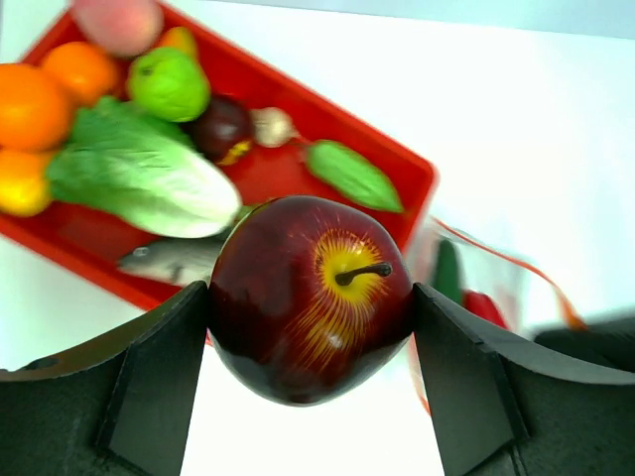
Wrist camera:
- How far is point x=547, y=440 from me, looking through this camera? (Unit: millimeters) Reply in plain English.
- 64 mm or so.
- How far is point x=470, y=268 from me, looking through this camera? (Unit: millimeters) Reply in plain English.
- 523 mm or so.
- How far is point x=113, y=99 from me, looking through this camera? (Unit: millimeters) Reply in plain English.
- 395 mm or so.
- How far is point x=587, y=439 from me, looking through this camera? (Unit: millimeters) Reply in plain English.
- 56 mm or so.
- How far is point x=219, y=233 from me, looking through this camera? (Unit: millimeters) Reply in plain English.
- 427 mm or so.
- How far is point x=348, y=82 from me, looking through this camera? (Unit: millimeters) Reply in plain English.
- 538 mm or so.
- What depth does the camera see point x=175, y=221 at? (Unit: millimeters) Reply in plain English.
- 391 mm, roughly.
